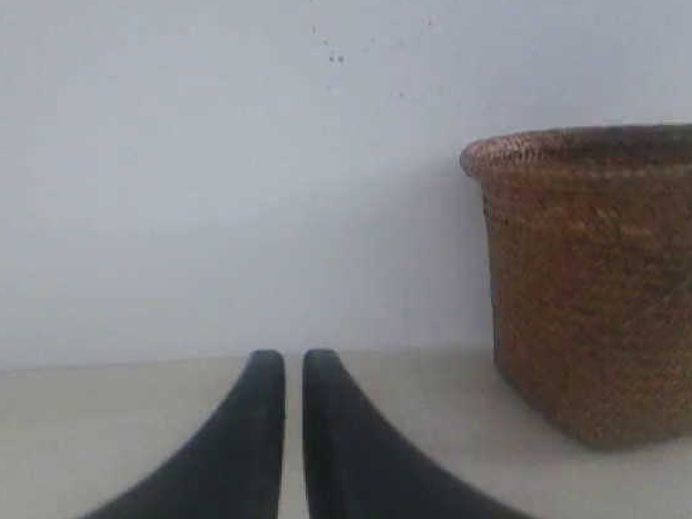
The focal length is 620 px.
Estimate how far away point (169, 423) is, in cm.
58.1
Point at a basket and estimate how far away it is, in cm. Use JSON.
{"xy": [596, 278], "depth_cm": 46.1}
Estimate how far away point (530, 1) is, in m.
0.58
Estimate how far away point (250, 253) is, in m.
0.67
